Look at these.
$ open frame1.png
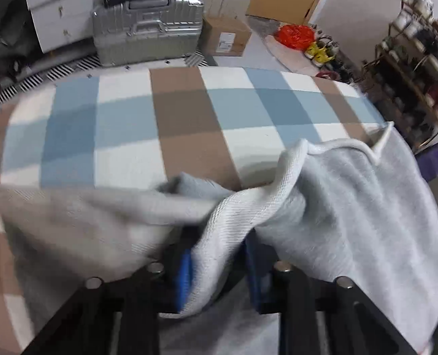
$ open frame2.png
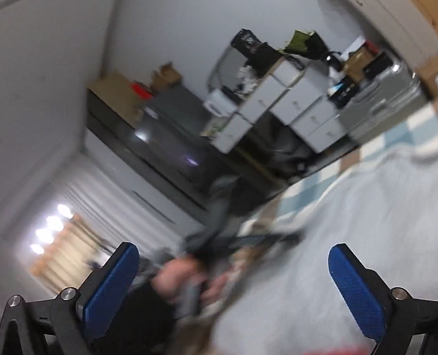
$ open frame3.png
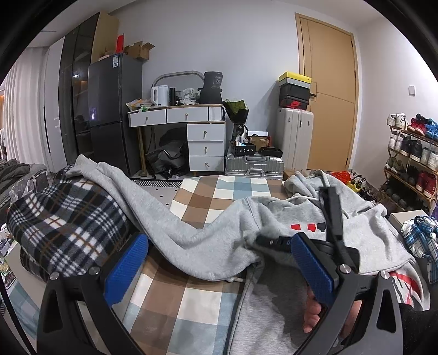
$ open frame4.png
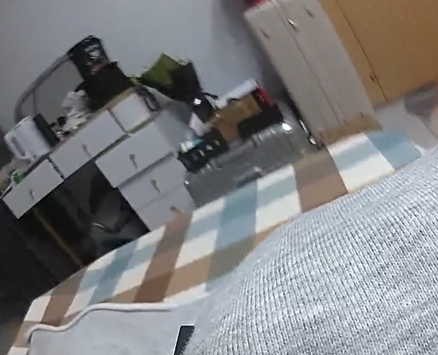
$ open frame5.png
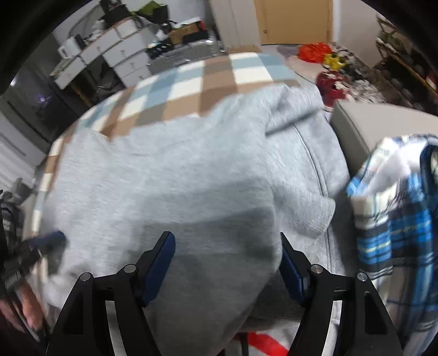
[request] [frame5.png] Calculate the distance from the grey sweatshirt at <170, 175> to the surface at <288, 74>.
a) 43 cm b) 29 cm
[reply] b)
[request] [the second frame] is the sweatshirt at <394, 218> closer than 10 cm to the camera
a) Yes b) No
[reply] b)
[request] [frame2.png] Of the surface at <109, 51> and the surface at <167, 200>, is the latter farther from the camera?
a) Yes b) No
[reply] a)
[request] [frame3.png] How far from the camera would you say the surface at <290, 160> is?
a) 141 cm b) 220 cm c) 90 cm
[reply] a)
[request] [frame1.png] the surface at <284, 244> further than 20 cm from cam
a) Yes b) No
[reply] b)
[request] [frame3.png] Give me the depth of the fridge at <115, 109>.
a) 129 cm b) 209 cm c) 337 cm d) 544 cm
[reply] a)
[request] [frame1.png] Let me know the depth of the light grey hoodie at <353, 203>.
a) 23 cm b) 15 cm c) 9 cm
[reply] b)
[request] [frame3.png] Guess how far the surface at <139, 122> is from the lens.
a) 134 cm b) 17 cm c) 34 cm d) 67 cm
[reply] a)
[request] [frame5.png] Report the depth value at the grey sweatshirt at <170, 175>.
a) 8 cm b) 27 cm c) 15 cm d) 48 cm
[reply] c)
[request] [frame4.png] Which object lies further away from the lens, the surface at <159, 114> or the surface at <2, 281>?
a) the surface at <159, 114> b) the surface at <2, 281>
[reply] b)
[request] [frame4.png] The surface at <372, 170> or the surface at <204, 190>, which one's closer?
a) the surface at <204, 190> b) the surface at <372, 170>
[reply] b)
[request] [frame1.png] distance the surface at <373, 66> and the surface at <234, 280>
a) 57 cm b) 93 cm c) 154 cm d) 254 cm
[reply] c)
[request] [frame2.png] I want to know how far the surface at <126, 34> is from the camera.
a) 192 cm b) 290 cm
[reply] a)
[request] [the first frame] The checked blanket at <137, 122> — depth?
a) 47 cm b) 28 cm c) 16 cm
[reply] c)
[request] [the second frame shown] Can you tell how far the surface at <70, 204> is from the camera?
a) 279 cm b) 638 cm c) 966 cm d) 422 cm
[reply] a)
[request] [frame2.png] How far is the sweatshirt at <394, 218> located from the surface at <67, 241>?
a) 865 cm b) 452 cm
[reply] b)
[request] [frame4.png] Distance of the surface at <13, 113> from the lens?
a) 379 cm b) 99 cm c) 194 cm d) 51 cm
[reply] c)
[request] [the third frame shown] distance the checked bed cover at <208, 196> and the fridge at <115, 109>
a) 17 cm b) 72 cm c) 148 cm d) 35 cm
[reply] c)
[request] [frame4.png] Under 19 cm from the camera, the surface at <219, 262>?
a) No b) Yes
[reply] a)
